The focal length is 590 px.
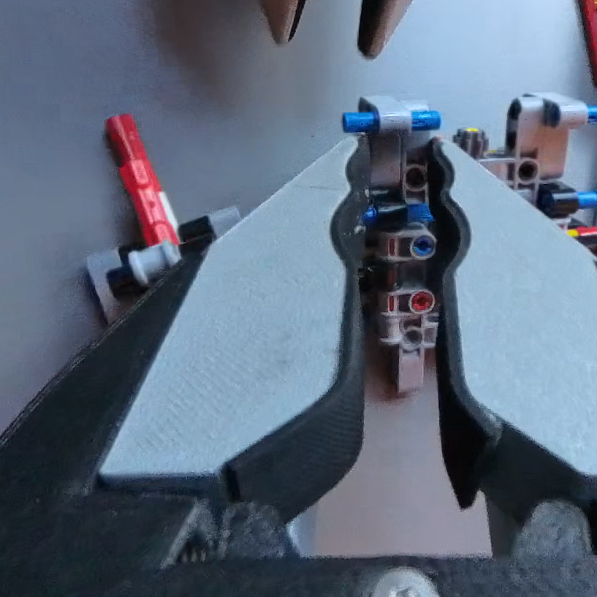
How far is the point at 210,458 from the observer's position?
0.07 metres

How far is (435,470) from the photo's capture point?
18.6 centimetres

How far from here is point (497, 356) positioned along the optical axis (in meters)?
0.08

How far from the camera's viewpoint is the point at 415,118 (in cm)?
13.4

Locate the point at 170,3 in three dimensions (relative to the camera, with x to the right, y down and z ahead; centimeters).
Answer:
(-3.8, -9.1, 17.6)

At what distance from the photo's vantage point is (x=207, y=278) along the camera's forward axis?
0.10 metres

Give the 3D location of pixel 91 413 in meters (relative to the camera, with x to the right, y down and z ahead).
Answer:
(-0.023, 0.012, 0.079)

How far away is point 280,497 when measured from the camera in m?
0.07

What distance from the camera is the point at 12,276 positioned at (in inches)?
6.61

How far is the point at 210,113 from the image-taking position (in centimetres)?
17.8

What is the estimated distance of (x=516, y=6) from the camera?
19.9cm
